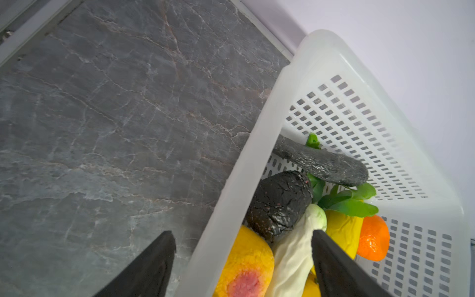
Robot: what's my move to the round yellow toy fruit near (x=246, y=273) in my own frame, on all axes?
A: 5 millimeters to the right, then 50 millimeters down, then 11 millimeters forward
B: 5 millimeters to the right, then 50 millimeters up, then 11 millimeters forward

A

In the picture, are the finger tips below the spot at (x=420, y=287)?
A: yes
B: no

B

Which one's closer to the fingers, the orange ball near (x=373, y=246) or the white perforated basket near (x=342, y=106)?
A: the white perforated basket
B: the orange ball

A

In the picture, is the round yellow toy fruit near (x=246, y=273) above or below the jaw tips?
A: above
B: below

B

